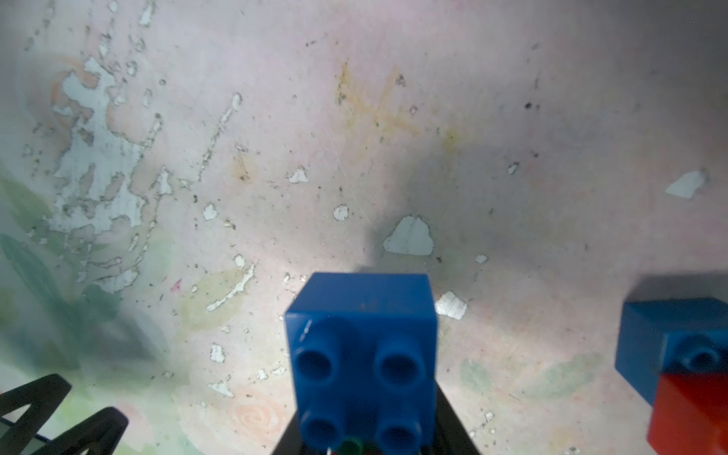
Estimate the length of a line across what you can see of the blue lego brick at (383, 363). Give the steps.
Actual size ~ 3.2 cm
Edges: (291, 362), (435, 365)
Size in the image = sqrt((435 - 291)**2 + (365 - 362)**2) = 144 px
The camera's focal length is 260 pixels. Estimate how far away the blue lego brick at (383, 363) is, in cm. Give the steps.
Distance from the camera = focal length * actual size / size in the image = 260 * 3.2 / 144 = 5.8 cm
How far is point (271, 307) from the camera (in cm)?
13.4
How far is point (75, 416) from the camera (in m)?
0.184
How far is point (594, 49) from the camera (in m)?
0.086
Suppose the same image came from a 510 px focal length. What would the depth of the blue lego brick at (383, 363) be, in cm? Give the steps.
Distance from the camera = focal length * actual size / size in the image = 510 * 3.2 / 144 = 11.3 cm
